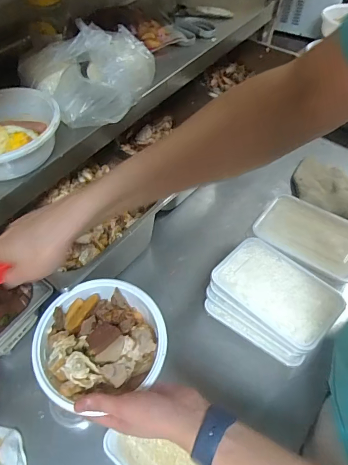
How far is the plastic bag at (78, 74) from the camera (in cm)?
54.2
